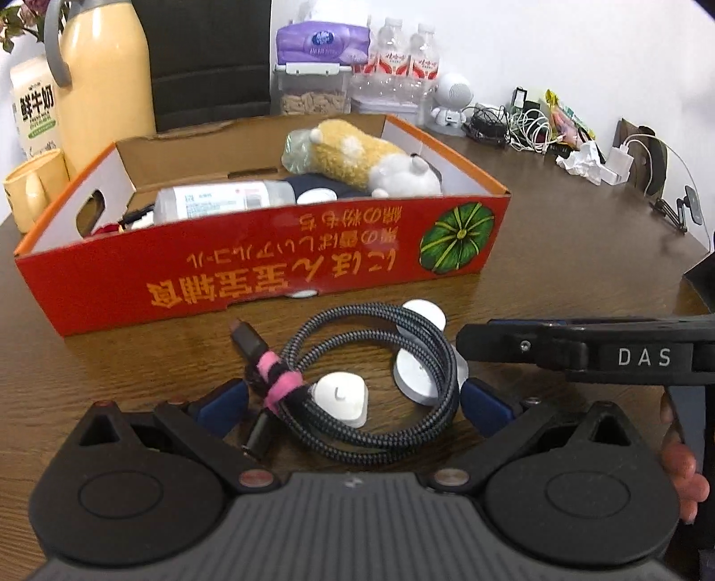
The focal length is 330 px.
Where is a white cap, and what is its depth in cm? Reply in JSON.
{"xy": [341, 394], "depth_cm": 15.4}
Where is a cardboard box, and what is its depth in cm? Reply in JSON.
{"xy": [190, 267], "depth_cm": 16.5}
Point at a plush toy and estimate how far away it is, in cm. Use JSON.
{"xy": [346, 154], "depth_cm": 26.4}
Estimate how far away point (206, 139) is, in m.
0.308
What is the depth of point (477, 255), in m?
0.234
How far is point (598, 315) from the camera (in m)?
0.230
